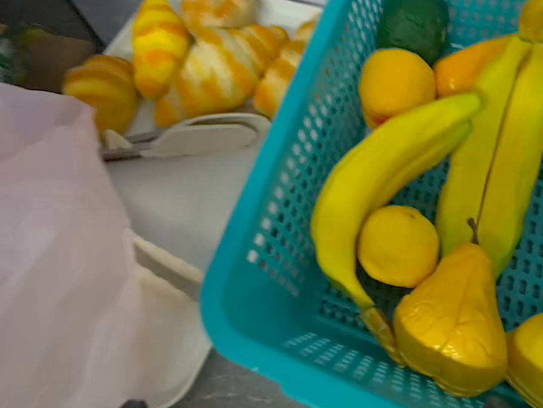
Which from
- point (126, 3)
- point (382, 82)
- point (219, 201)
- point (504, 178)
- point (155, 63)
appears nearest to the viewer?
point (504, 178)

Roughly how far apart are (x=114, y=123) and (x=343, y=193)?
25.6 centimetres

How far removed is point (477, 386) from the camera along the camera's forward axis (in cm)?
22.6

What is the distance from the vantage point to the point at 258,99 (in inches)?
15.09

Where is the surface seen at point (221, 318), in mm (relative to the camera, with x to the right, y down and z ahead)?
(-26, 57, 226)

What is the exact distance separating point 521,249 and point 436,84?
14.0cm

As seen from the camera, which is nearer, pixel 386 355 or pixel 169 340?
pixel 386 355

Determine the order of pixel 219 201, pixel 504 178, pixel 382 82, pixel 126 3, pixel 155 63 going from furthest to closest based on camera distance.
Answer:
pixel 126 3, pixel 155 63, pixel 219 201, pixel 382 82, pixel 504 178

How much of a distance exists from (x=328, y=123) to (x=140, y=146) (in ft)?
0.588

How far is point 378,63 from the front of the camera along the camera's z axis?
1.040 ft

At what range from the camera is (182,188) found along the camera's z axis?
1.274ft

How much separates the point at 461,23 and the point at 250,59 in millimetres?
199

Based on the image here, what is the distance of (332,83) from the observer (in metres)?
0.305

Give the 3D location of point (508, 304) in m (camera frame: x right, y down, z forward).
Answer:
(0.173, 0.068, 0.285)

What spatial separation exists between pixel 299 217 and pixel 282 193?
0.031 metres

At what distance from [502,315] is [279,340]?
0.165 m

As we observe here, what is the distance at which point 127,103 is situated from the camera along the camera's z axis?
16.79 inches

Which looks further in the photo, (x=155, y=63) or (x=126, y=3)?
(x=126, y=3)

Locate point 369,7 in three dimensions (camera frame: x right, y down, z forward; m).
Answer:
(0.084, -0.156, 0.334)

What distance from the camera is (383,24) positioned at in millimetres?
338

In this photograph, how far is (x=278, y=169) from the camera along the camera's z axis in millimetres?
263

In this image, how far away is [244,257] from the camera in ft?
0.809

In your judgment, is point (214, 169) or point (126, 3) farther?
point (126, 3)
